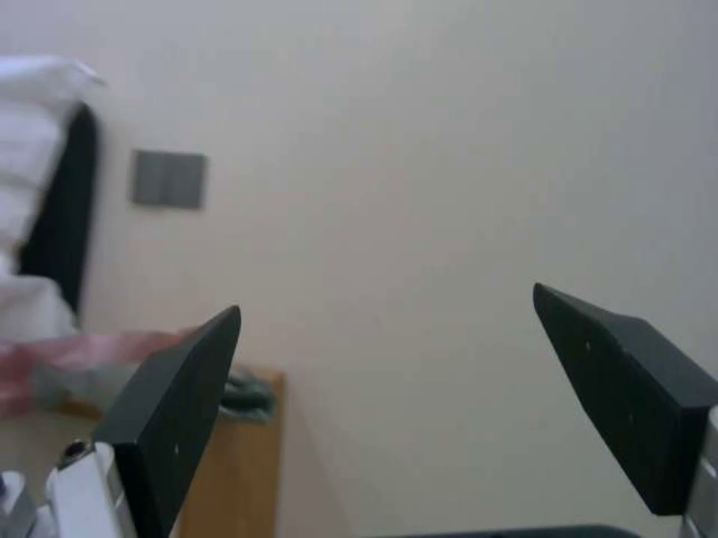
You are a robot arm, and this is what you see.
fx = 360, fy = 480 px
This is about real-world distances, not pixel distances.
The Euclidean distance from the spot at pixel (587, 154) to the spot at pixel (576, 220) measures 10.1 centimeters.
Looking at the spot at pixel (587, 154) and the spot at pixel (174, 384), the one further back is the spot at pixel (587, 154).
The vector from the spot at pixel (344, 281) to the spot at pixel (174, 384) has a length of 65.7 centimeters.
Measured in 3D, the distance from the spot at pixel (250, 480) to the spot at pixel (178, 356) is 56.1 centimeters.
